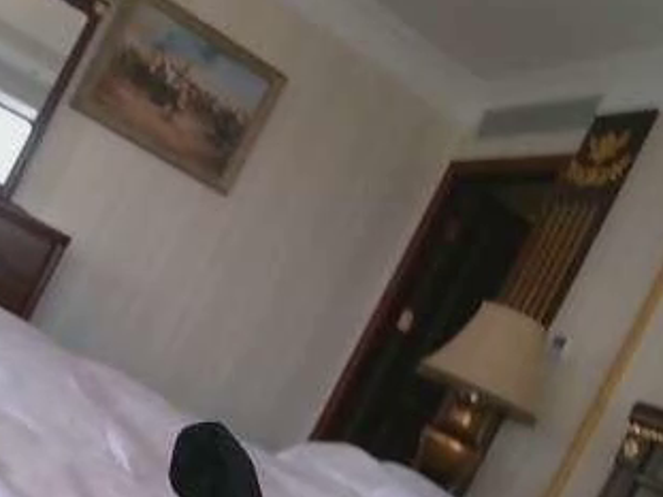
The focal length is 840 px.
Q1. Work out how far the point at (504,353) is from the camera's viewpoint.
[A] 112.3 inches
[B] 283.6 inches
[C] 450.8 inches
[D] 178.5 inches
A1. [A] 112.3 inches

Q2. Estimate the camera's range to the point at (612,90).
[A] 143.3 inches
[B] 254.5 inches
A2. [A] 143.3 inches

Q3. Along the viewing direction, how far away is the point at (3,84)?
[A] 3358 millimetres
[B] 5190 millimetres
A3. [A] 3358 millimetres

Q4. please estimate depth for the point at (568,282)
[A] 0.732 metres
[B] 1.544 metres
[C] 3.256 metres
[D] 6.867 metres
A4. [C] 3.256 metres

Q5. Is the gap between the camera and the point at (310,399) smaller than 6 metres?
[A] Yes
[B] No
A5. [A] Yes

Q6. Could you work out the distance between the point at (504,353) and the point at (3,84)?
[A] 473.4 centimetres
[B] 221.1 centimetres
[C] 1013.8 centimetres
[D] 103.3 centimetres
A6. [B] 221.1 centimetres

